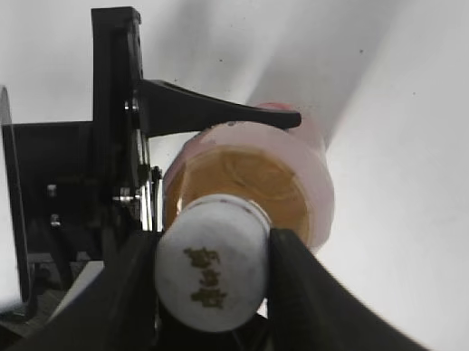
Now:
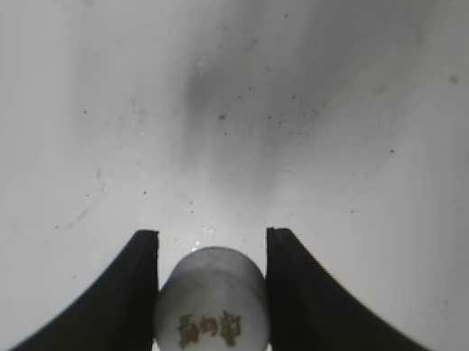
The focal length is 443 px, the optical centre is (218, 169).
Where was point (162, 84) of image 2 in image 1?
out of view
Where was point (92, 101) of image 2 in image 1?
out of view
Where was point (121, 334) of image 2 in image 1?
on the gripper
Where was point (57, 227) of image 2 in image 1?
[423, 235]
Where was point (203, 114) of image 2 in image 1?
out of view
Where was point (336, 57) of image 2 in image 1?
out of view
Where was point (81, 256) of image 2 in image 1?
[427, 255]
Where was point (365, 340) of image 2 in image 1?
on the gripper
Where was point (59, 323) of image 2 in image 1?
on the gripper
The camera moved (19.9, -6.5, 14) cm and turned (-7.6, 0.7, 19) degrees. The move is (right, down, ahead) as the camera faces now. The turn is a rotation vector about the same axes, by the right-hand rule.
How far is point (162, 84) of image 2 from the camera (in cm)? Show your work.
Same point in image 1: out of view, so can't triangulate
Estimated depth ≈ 14.4 cm
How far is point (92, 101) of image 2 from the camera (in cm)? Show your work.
Same point in image 1: out of view, so can't triangulate
Estimated depth ≈ 14.9 cm
